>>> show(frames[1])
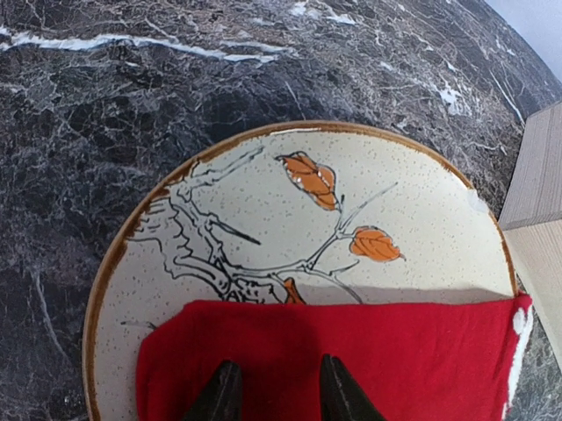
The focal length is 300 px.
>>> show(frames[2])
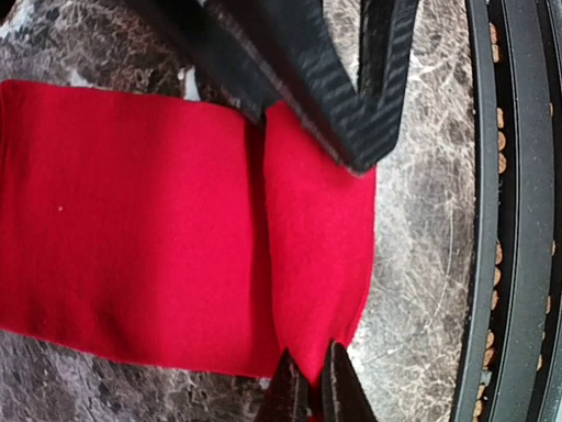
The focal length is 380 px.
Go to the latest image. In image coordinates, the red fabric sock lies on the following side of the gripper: left.
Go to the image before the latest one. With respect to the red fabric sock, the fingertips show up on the left side of the frame.
